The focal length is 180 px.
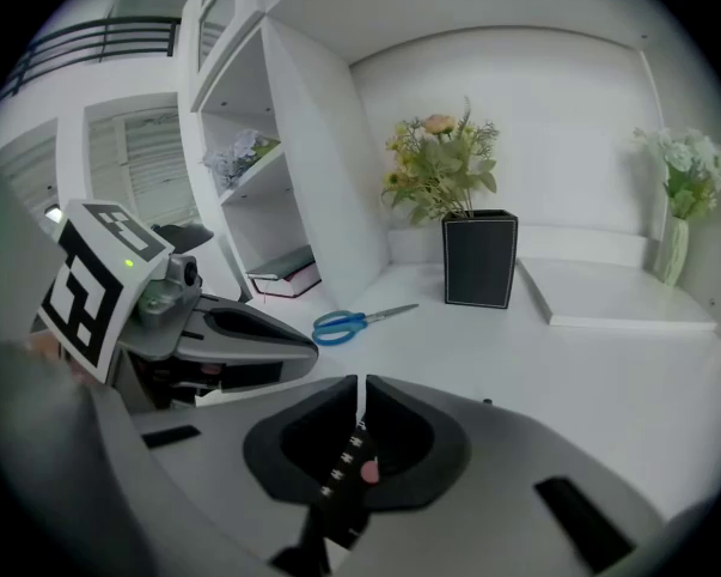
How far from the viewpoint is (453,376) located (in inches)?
5.73

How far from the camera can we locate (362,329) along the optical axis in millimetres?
239

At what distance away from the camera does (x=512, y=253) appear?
0.555 feet

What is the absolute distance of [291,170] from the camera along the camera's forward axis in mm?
201

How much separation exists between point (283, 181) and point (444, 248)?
0.35 meters

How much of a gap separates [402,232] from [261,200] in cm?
36.5

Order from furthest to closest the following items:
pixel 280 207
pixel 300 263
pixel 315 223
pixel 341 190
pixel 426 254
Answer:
pixel 280 207, pixel 426 254, pixel 300 263, pixel 341 190, pixel 315 223

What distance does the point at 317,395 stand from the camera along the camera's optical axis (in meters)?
0.08

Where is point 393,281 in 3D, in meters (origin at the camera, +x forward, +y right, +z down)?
(0.351, 0.066, -0.013)

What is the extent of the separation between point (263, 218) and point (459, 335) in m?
0.50

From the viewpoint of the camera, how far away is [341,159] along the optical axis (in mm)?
267

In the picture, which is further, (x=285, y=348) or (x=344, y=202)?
(x=344, y=202)

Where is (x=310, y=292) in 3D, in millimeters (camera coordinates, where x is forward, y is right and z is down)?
(362, -103, 9)

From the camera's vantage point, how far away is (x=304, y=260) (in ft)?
1.19

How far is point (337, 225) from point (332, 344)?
7.00 inches

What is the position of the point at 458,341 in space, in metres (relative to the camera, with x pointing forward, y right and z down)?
(0.180, 0.108, 0.059)

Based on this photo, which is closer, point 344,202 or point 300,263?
point 344,202

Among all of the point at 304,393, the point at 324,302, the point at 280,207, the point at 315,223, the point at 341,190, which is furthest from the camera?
the point at 280,207

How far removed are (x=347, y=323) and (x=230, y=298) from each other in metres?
0.73

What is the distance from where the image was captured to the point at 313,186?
8.95 inches

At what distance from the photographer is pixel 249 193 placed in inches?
13.17

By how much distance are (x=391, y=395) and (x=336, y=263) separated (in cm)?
22.6

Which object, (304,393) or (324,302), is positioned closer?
(304,393)
